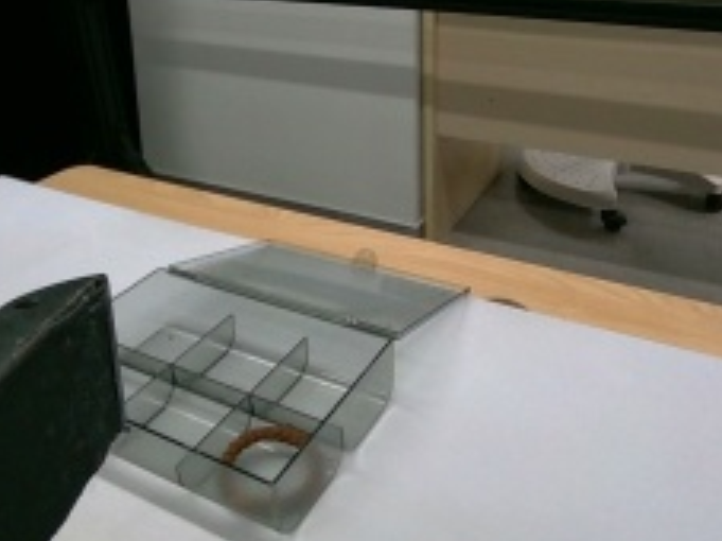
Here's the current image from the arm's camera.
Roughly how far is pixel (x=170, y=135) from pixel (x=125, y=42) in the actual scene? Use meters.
About 0.27 m
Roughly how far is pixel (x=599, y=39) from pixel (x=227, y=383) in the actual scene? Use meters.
About 1.21 m
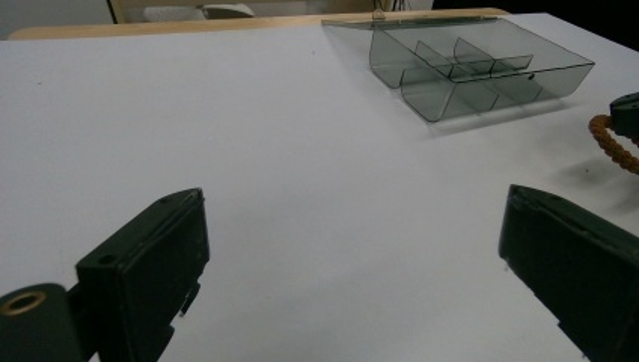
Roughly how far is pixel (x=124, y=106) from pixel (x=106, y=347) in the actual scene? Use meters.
About 0.25 m
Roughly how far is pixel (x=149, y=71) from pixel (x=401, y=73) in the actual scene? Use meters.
About 0.24 m
